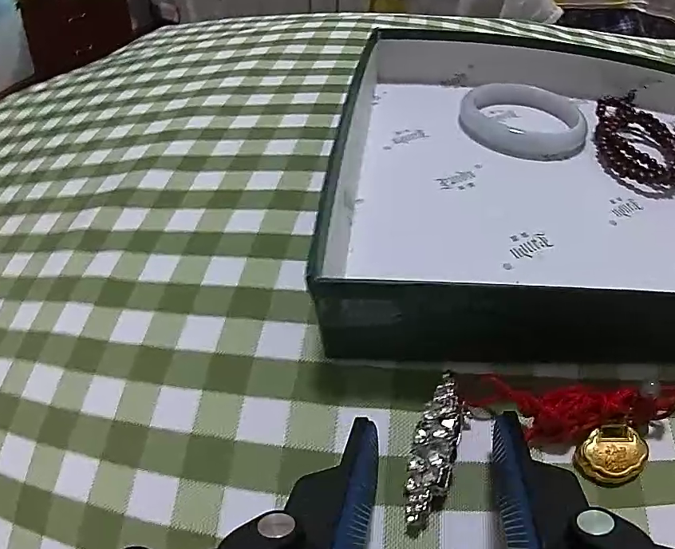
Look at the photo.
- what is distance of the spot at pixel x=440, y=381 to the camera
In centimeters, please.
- 13.8 cm
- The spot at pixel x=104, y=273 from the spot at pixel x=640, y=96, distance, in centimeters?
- 31.7 cm
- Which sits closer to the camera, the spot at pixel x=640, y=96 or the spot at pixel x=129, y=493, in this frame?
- the spot at pixel x=129, y=493
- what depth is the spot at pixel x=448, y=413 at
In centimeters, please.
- 12.6 cm
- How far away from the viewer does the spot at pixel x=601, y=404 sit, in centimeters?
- 11.6 cm
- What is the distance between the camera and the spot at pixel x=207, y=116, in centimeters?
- 27.3 cm
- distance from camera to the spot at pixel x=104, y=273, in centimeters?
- 18.6 cm
